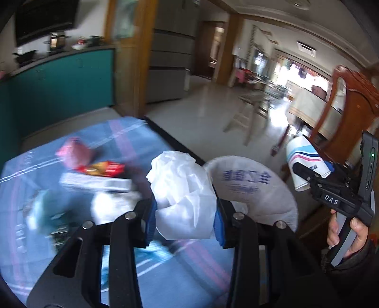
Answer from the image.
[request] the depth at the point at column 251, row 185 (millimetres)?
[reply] That's 419 millimetres.
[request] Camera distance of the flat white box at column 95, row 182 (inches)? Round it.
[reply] 8 inches from the camera.
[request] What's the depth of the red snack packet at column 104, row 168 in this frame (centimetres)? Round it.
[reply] I'd say 23 centimetres.
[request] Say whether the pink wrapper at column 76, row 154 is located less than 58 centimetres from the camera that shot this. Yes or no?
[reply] Yes.
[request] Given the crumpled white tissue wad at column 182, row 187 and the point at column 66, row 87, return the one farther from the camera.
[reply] Farther: the point at column 66, row 87
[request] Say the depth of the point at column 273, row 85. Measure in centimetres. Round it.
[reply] Looks like 414 centimetres.
